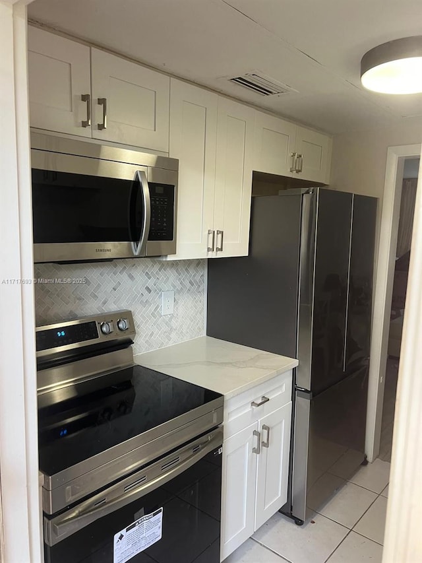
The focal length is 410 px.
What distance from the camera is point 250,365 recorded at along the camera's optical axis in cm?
206

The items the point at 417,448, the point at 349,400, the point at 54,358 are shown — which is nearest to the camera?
the point at 417,448

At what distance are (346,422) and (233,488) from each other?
3.14 ft

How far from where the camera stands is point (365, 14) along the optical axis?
1.25 metres

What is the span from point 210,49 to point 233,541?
2.07 m

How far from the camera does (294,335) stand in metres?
2.12

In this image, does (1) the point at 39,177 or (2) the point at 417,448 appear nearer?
(2) the point at 417,448

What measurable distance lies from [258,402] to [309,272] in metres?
0.67

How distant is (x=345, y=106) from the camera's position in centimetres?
219

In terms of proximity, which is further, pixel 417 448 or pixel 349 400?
pixel 349 400

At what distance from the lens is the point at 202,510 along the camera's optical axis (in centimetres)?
163

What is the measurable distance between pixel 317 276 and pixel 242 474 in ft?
3.27

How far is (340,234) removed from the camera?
2.20m

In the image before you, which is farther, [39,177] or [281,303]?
[281,303]

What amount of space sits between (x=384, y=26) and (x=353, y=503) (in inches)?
95.2

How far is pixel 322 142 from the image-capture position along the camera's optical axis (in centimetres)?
274

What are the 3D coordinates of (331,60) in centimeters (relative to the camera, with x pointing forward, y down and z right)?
(159, -85, 46)

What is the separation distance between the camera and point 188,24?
1.33m

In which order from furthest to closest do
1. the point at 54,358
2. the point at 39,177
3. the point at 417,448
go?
1. the point at 54,358
2. the point at 39,177
3. the point at 417,448

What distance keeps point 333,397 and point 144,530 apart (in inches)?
51.4

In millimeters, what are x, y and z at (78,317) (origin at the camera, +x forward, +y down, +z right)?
(1848, 162, -590)

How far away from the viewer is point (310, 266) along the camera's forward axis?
204cm

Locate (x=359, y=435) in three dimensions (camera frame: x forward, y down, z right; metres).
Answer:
(2.67, 0.99, 0.95)
